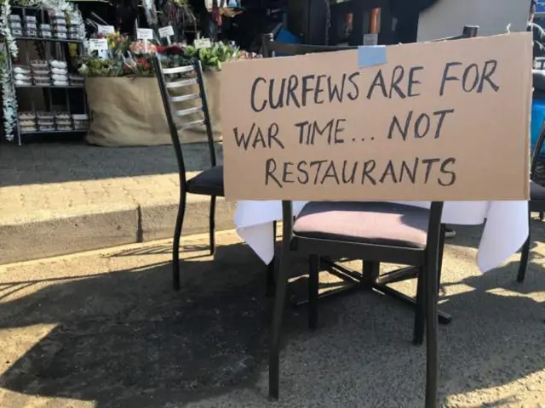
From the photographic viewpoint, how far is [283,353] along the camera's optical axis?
7.12 feet

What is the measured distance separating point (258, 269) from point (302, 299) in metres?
0.51

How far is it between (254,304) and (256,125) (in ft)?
4.06

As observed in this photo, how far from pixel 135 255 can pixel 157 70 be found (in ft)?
4.14

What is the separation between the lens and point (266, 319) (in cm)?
246

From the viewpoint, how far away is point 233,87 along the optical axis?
165 cm

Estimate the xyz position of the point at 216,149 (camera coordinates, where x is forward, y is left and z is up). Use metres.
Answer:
(5.46, 0.62, 0.61)

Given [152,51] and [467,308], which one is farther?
[152,51]

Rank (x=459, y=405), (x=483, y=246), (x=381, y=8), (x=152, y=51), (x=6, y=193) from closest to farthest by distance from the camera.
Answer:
1. (x=459, y=405)
2. (x=483, y=246)
3. (x=6, y=193)
4. (x=152, y=51)
5. (x=381, y=8)

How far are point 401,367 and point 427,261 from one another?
60cm

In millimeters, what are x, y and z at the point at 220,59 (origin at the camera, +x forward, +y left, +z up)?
(5418, 573, 1578)

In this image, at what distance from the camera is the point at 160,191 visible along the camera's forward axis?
3.81 m

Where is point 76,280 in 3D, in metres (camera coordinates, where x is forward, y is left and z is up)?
(2.87, 1.14, -0.44)

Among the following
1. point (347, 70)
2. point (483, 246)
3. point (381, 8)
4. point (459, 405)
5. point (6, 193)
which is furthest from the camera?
point (381, 8)

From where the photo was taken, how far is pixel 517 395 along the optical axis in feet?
6.25

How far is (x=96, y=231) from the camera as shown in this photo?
3.30 m

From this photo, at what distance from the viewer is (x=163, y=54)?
536 centimetres

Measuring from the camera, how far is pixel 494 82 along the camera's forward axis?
144 cm

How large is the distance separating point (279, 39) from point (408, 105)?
5.92 m

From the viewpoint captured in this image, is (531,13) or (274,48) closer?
(274,48)

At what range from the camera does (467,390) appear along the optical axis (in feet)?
6.32

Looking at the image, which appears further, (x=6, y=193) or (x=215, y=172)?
(x=6, y=193)

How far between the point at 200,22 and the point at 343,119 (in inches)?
222
